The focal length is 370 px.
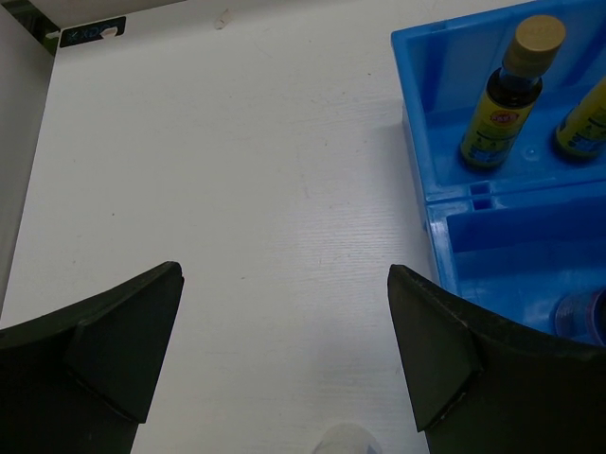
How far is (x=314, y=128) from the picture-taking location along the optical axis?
1.374 ft

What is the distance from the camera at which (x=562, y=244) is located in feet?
1.065

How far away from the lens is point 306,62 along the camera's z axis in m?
0.446

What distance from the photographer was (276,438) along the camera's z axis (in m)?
0.334

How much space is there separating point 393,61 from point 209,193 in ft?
0.848

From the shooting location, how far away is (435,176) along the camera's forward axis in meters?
0.258

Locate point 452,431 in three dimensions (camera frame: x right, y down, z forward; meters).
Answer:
(0.037, 0.047, 0.087)

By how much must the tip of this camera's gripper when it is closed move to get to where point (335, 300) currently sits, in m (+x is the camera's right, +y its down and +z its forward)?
(0.044, 0.050, 0.209)

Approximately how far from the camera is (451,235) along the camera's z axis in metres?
0.285

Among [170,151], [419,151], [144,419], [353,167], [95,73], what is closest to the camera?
[144,419]

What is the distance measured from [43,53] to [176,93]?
0.289 m

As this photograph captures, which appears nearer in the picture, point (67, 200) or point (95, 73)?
point (67, 200)

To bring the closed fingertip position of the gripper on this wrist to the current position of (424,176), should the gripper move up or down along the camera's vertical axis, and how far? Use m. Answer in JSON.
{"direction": "up", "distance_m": 0.055}

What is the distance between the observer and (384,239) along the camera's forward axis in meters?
0.366

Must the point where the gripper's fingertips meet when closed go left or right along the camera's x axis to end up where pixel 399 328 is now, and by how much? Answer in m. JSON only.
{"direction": "right", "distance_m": 0.042}

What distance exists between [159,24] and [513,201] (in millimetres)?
513

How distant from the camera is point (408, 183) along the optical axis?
0.378 metres

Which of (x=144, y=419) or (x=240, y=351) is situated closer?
(x=144, y=419)

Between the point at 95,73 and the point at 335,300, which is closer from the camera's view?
the point at 335,300

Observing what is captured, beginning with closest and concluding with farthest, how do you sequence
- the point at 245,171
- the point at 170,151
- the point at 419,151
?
the point at 419,151 < the point at 245,171 < the point at 170,151

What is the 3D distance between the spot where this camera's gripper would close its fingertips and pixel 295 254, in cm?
23.2

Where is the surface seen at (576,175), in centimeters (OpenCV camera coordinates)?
(18.2, -3.6, 23.9)

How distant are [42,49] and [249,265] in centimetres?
51.7

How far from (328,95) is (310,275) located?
21.0cm

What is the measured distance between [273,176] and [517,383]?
36.8cm

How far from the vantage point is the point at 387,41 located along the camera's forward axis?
431mm

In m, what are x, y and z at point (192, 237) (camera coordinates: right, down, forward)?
(-0.114, 0.008, 0.412)
